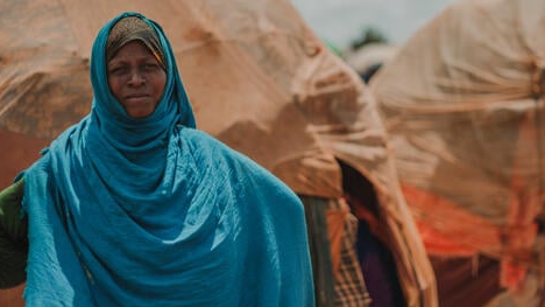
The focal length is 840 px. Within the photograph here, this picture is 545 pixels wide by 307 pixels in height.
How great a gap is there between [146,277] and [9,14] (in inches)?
70.9

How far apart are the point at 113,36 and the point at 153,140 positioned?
0.28 m

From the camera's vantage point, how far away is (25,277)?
2.20m

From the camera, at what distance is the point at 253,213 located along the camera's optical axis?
2.25m

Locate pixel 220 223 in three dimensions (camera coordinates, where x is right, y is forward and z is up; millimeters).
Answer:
(-132, 2181, -179)

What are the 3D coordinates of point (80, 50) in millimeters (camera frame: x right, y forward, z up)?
(-757, 3366, 407)

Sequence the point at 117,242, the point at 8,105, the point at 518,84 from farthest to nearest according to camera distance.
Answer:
the point at 518,84
the point at 8,105
the point at 117,242

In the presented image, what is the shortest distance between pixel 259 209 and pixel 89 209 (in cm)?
44

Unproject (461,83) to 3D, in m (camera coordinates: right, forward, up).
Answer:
(1.23, 5.38, 0.45)

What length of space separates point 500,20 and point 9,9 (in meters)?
3.28

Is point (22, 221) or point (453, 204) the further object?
point (453, 204)

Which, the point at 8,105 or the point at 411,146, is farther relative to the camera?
the point at 411,146

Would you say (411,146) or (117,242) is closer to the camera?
(117,242)

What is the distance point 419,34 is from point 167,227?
413cm

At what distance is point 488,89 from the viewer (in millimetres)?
5240

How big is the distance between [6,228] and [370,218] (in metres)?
2.43

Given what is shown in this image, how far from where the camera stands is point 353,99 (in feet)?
12.7

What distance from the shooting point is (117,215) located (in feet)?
6.83

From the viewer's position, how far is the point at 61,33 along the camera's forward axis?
3.42 m

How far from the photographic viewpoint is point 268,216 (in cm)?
224

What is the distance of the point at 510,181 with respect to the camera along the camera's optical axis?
16.8 ft

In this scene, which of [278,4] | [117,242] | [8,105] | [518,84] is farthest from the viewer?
[518,84]

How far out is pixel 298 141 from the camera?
361cm
